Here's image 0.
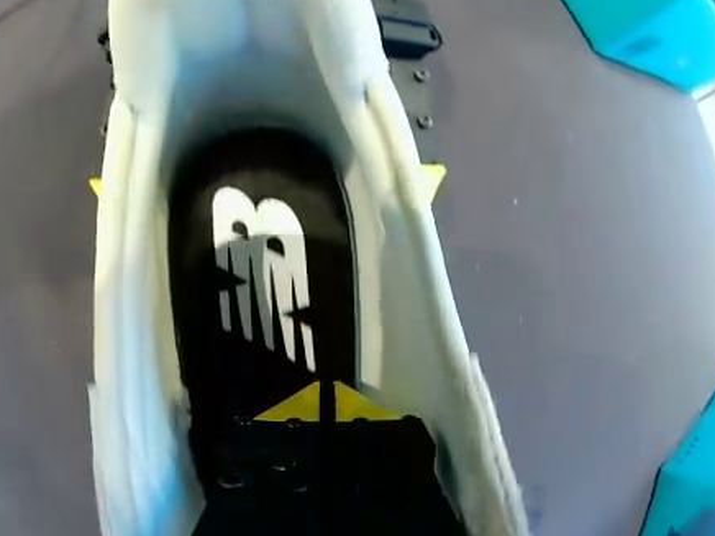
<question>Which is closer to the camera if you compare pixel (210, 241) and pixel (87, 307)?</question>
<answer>pixel (210, 241)</answer>
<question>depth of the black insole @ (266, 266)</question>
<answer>around 4.0 inches</answer>
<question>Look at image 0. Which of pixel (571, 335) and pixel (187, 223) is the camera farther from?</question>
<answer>pixel (571, 335)</answer>
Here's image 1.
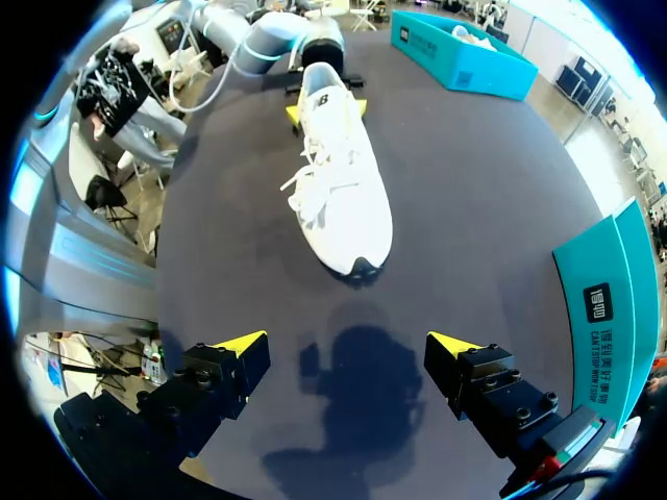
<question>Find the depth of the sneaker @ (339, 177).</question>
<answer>around 7.6 inches</answer>
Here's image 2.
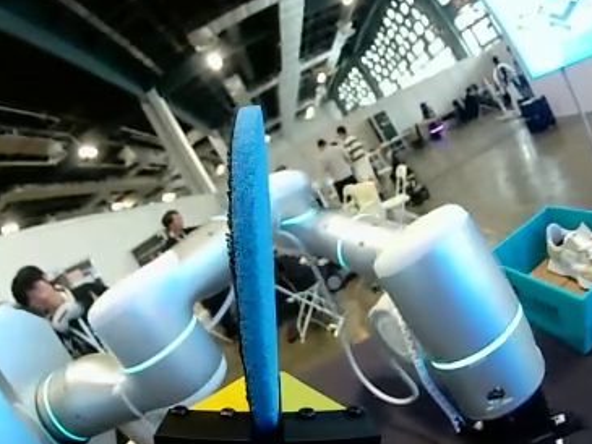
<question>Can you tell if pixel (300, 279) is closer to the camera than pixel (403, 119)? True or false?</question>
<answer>true</answer>
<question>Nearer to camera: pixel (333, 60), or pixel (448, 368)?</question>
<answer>pixel (448, 368)</answer>
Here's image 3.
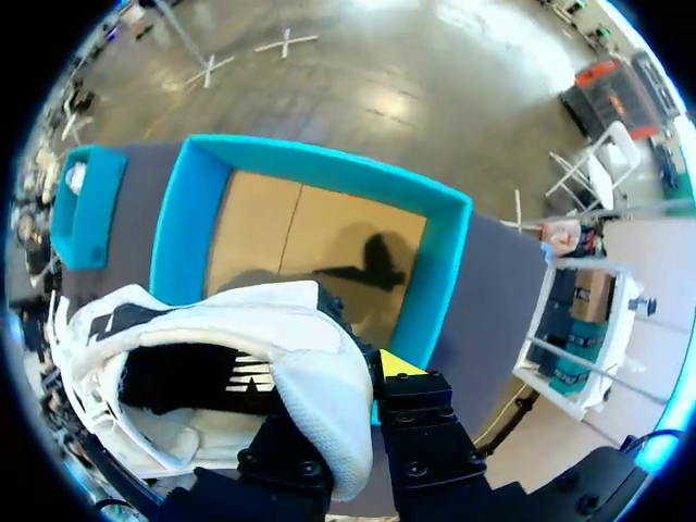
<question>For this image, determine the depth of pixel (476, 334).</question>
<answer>around 15.6 inches</answer>
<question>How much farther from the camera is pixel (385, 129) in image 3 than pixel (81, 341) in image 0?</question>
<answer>40.4 inches</answer>
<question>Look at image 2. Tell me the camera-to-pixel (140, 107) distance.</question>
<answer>around 229.8 inches</answer>
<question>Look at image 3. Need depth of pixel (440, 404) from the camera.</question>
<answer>around 2.9 inches</answer>
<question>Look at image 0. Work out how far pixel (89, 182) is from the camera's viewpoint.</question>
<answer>around 5.0 inches</answer>
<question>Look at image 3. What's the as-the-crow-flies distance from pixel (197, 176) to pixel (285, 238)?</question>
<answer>around 7.0 inches</answer>
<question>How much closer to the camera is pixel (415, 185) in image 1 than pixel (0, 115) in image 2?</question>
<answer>120.2 inches</answer>
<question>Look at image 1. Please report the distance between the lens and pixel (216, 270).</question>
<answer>around 10.3 inches</answer>
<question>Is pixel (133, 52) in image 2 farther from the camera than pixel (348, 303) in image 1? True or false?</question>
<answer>true</answer>
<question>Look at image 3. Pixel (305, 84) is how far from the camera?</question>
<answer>around 42.4 inches</answer>
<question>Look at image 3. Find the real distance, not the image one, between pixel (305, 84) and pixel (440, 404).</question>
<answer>around 64.0 inches</answer>
